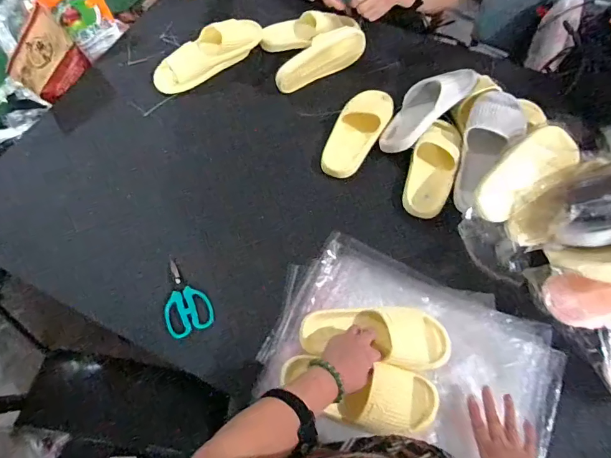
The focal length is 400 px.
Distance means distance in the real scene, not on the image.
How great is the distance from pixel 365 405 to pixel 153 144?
0.709 metres

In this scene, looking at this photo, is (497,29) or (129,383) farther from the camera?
(497,29)

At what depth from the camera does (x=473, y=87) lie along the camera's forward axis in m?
0.901

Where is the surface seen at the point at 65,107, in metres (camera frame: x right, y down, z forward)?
(-0.581, -0.295, 0.958)

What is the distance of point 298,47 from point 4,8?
0.925 metres

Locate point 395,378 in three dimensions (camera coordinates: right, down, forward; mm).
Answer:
(145, 241, 654)

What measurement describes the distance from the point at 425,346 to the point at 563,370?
0.728 feet

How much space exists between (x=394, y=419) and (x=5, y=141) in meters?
1.028

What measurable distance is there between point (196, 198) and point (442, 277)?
51.4 cm

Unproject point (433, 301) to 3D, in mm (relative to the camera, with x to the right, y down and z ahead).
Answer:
(231, 131, 736)

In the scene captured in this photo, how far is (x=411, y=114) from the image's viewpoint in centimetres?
88.6

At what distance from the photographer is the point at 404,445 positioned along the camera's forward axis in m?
0.449

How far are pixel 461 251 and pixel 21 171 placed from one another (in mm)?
1015

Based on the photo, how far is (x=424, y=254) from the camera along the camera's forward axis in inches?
30.84

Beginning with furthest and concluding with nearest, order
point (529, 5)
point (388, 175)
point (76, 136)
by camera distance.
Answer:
point (529, 5)
point (76, 136)
point (388, 175)

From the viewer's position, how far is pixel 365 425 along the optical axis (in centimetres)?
61.8

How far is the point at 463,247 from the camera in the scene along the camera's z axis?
0.759 meters

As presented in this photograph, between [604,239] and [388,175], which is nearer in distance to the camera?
[604,239]

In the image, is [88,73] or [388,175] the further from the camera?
[88,73]

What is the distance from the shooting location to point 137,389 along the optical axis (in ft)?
3.373

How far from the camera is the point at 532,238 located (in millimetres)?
740

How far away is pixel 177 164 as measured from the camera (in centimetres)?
88.6

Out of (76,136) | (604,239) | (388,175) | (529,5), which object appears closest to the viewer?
(604,239)
